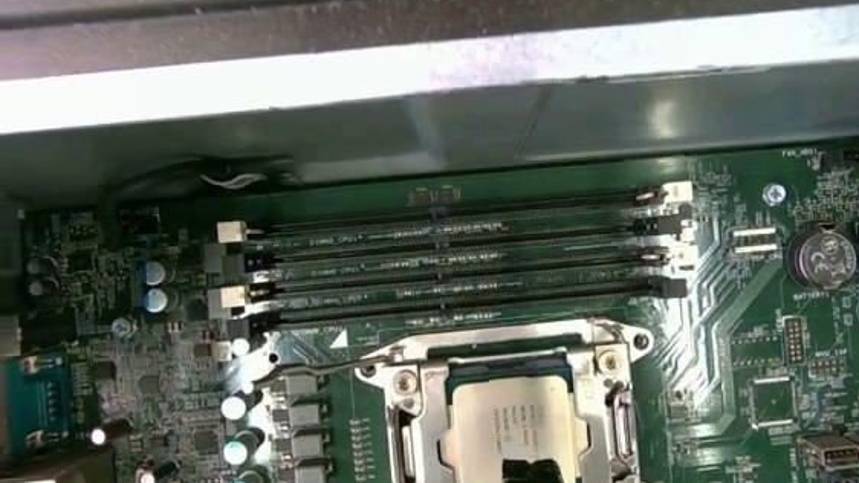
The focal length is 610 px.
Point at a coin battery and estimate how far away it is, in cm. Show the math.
Location: (826, 254)
Edge pixels: (784, 256), (858, 256)
Span in pixels = 858 − 784 = 74 px
True span ≈ 2.4 cm
Distance from the camera = focal length × true span / span in pixels = 610 × 2.4 / 74 = 19.8 cm
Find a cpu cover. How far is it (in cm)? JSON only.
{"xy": [410, 437], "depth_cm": 20.0}
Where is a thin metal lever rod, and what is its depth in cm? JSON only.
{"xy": [314, 366], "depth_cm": 20.6}
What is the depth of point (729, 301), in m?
0.211
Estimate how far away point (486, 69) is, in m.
0.060
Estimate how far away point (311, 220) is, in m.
0.207
